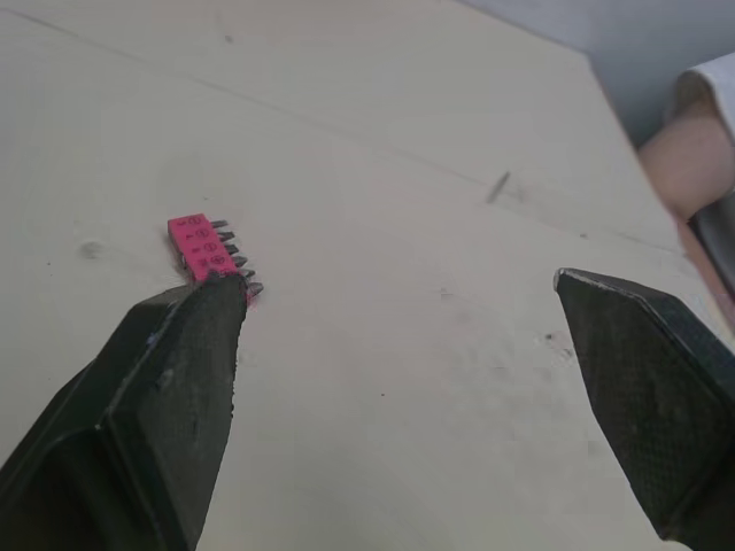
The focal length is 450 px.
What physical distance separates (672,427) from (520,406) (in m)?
0.142

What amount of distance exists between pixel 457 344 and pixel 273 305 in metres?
0.089

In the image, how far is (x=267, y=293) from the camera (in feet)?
0.647

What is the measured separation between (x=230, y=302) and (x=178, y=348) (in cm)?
2.9

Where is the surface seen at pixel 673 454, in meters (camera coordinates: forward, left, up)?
(0.063, -0.043, -0.025)

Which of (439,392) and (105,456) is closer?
(105,456)

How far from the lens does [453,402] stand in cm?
19.0

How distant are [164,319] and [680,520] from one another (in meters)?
0.079

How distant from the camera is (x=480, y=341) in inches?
8.78

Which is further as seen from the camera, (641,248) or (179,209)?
(641,248)

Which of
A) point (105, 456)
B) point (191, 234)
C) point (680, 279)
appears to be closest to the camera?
point (105, 456)

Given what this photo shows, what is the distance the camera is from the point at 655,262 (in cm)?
33.4

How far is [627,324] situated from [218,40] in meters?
0.342

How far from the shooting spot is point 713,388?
0.185ft

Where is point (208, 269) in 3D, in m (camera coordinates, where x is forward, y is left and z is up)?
(0.180, 0.065, 0.002)

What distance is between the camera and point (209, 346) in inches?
2.99

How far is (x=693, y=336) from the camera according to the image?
0.063 metres

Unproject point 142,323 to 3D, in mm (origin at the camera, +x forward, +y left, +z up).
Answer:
(65, 33, -7)

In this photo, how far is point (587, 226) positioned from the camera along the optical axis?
1.091ft

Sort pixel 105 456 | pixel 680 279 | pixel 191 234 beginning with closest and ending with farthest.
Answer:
pixel 105 456 → pixel 191 234 → pixel 680 279

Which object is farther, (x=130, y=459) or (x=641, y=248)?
(x=641, y=248)

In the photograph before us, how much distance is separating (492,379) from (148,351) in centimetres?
17.4

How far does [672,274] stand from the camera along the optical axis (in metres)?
0.331
